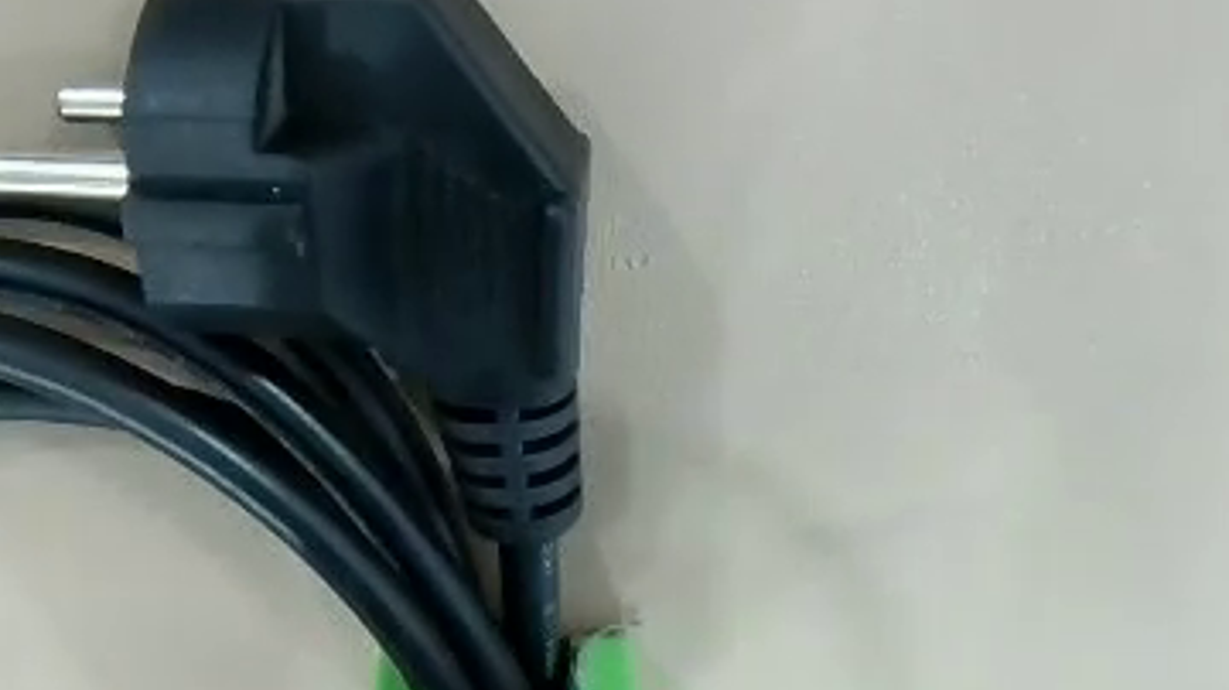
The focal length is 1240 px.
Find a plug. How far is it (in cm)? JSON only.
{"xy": [343, 165], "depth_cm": 9.9}
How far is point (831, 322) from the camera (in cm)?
13.5
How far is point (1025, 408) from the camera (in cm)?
13.9
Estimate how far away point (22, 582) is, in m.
0.147
